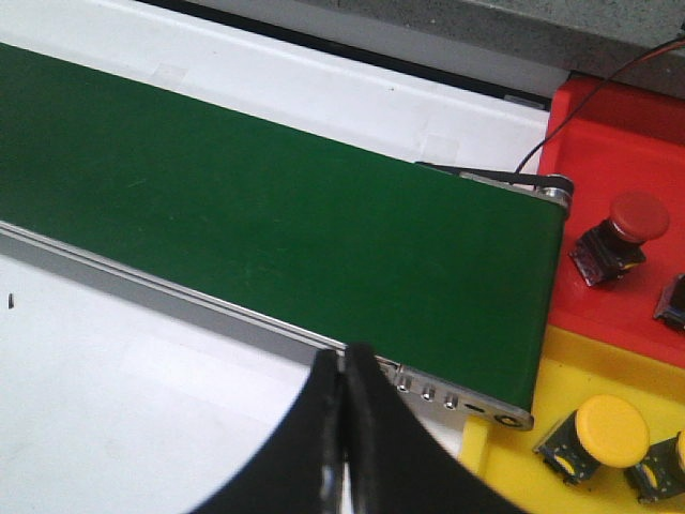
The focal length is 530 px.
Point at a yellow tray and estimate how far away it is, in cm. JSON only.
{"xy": [567, 369], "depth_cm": 37.7}
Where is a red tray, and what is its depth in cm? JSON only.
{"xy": [610, 127], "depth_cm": 49.3}
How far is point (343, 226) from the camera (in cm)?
35.7
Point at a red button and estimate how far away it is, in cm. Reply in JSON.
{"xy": [625, 230], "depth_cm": 35.3}
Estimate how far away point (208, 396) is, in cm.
36.7
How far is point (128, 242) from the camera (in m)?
0.348
